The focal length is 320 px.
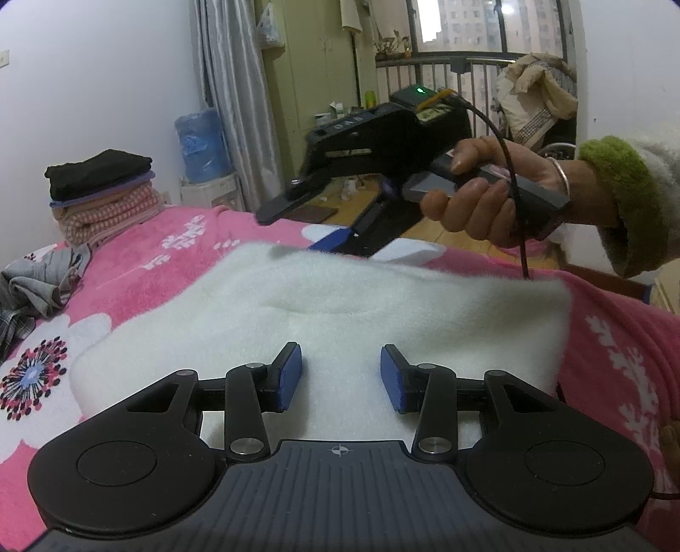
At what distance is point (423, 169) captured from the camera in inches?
9.01

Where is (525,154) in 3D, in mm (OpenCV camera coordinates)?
(146, -98, 208)

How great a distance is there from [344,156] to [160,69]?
1.767 m

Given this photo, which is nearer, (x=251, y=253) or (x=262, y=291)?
(x=262, y=291)

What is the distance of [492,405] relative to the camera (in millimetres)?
74

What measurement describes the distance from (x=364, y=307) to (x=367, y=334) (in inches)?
0.75

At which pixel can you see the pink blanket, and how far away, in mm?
(178,255), 401 mm

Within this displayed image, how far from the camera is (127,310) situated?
0.306m

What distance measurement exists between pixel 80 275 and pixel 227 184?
1.351 metres

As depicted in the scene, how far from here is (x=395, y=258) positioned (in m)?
0.336

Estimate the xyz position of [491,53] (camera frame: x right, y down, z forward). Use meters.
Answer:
(1.285, -1.918, 1.978)

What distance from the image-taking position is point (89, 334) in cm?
27.5

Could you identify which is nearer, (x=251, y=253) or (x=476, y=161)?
(x=476, y=161)

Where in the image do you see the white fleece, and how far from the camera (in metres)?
(340, 305), 0.179 metres

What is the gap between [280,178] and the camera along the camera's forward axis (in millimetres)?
1699

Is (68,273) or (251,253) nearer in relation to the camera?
(251,253)

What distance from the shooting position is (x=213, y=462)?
0.177ft

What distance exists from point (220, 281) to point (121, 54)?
173.0cm

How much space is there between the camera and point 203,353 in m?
0.166
